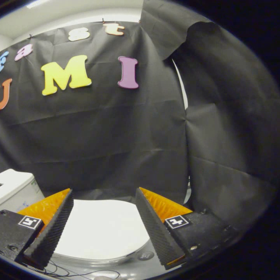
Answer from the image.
Judging by eye, the spot at pixel (46, 138) is seventy-five centimetres from the camera.
For the spot at pixel (157, 56) versus the spot at pixel (123, 171), closer to the camera is the spot at pixel (157, 56).
The distance of the spot at pixel (157, 56) from the spot at pixel (123, 49) is about twenty-seven centimetres.
The spot at pixel (123, 49) sits seventy-two centimetres from the camera.
